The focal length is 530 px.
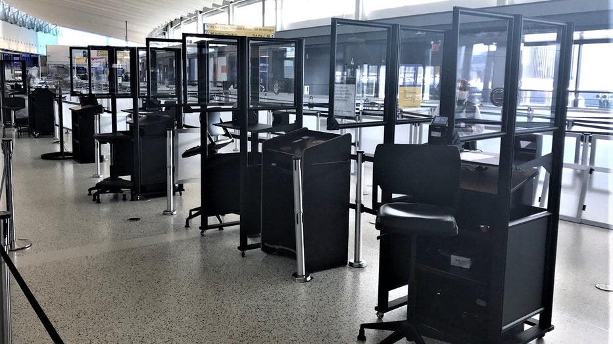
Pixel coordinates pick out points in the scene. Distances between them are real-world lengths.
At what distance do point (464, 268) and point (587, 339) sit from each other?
876mm

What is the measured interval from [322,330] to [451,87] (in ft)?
4.98

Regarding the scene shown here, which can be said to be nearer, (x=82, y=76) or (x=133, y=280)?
(x=133, y=280)

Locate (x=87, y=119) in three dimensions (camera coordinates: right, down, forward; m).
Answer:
(-3.43, -0.82, 8.37)

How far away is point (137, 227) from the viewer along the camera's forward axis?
203 inches

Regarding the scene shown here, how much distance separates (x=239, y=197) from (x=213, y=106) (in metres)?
0.92

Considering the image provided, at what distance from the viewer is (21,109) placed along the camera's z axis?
1267 cm

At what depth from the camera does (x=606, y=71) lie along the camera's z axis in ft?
24.2

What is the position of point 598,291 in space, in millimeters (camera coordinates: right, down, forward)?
(2021, 825, 3693)

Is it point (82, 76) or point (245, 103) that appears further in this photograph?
point (82, 76)

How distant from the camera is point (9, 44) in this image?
1159 inches

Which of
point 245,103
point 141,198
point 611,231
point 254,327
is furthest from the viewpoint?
point 141,198

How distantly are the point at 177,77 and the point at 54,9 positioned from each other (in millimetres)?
24517

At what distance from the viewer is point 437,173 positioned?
8.84 feet

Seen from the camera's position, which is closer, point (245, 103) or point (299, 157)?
point (299, 157)

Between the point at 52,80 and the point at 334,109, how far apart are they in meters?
10.9

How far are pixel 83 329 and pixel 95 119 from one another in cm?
581

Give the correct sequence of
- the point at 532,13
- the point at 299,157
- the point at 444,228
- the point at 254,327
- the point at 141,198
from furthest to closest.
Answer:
the point at 532,13
the point at 141,198
the point at 299,157
the point at 254,327
the point at 444,228

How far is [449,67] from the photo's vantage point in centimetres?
262

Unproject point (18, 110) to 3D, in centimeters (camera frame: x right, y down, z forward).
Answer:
(-712, -152, 1322)

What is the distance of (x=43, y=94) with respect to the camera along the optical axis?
11.7 meters

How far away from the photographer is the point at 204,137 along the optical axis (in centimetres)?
482

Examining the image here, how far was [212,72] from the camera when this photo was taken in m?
5.23
